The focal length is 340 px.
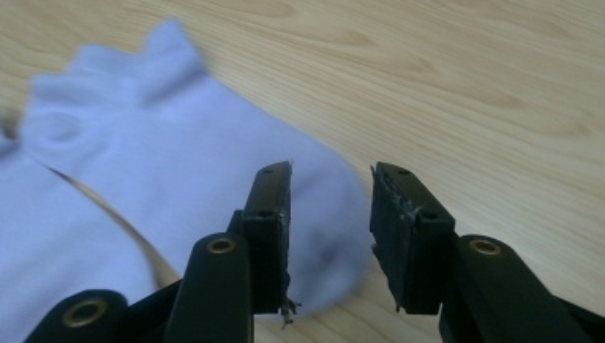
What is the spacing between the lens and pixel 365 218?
0.156 metres

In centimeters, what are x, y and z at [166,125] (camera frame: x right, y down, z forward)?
(-7.0, -2.3, 17.5)

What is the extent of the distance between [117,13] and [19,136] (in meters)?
0.090

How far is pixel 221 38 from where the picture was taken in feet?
0.644

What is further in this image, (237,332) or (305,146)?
(305,146)

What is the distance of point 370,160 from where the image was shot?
0.167m

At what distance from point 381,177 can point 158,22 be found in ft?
0.582

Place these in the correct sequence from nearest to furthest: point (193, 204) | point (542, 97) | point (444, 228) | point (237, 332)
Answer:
point (237, 332)
point (444, 228)
point (193, 204)
point (542, 97)

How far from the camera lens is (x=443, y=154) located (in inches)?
6.61

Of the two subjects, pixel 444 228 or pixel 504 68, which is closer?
pixel 444 228

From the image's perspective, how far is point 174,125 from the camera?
0.175 metres

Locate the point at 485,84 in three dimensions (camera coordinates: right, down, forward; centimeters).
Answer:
(9.7, -4.6, 18.4)

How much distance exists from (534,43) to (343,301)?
17.7 cm

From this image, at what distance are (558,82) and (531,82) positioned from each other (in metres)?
0.014

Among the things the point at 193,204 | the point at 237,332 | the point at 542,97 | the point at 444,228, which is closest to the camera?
the point at 237,332

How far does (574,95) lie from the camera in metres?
0.181

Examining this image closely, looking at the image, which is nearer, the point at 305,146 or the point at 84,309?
the point at 84,309

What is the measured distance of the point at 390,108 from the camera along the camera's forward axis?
0.584 feet

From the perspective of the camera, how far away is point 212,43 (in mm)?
195

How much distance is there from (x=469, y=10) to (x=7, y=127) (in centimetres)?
26.4

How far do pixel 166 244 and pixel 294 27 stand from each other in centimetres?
13.7

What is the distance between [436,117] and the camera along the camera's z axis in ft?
0.577

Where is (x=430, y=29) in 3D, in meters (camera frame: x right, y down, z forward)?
(0.073, -0.082, 0.199)
